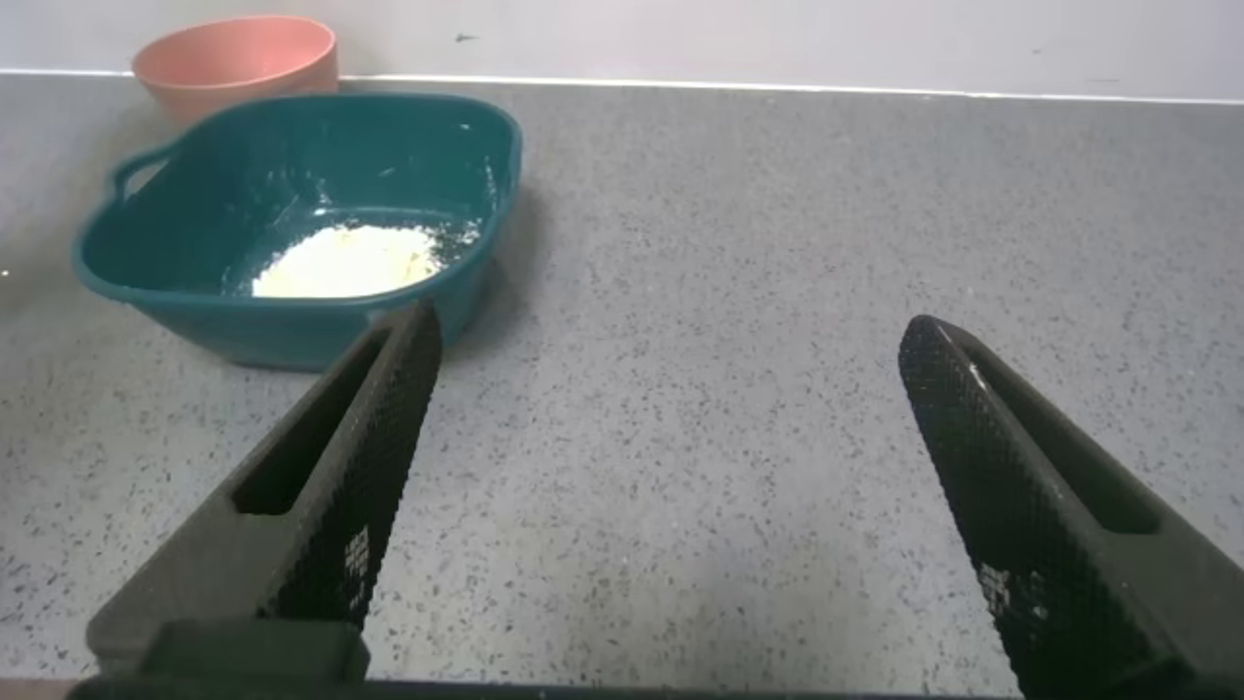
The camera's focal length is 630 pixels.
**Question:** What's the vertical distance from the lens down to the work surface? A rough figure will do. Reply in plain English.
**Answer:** It's 26 cm up.

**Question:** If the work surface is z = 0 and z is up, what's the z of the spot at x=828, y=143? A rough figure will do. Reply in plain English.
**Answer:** It's 0 cm up.

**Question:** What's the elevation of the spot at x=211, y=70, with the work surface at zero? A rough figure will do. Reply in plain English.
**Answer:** It's 5 cm up.

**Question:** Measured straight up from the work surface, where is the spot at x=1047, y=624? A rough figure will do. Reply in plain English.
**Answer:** It's 18 cm up.

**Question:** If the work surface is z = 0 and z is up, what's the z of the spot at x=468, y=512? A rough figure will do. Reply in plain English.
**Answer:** It's 0 cm up.

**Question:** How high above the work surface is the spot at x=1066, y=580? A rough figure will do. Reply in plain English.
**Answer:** It's 19 cm up.

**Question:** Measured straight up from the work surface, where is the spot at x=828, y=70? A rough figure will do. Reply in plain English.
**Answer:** It's 2 cm up.

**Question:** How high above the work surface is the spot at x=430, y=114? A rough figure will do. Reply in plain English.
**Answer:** It's 7 cm up.

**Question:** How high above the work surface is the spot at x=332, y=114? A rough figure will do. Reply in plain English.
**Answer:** It's 7 cm up.

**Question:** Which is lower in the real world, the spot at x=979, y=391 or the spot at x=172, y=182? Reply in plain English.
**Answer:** It's the spot at x=172, y=182.

